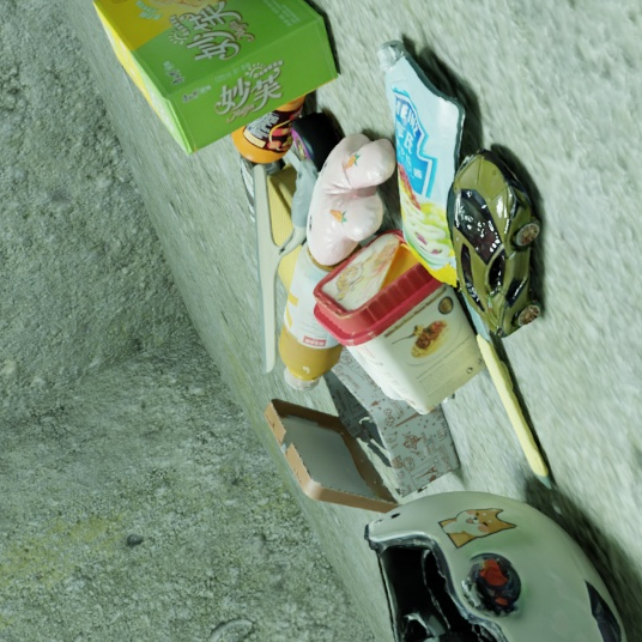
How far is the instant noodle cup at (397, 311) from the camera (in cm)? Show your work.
Endpoints: (346, 260), (461, 387)
Actual span ≈ 14.9 cm
Apparent span = √((461 - 346)² + (387 - 260)²) = 171 px
Focal length ≈ 1100 px
Depth = focal length × actual span / apparent span = 1100 × 14.9 / 171 = 95.8 cm
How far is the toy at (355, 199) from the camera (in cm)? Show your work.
Endpoints: (364, 133), (334, 266)
Actual span ≈ 11.8 cm
Apparent span = √((364 - 334)² + (266 - 133)²) = 136 px
Depth = focal length × actual span / apparent span = 1100 × 11.8 / 136 = 95.4 cm
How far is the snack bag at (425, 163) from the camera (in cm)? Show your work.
Endpoints: (402, 42), (435, 278)
Actual span ≈ 17.8 cm
Apparent span = √((435 - 402)² + (278 - 42)²) = 238 px
Depth = focal length × actual span / apparent span = 1100 × 17.8 / 238 = 82.3 cm
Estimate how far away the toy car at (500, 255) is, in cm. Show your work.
Endpoints: (484, 150), (512, 333)
Actual span ≈ 12.9 cm
Apparent span = √((512 - 484)² + (333 - 150)²) = 185 px
Depth = focal length × actual span / apparent span = 1100 × 12.9 / 185 = 76.7 cm
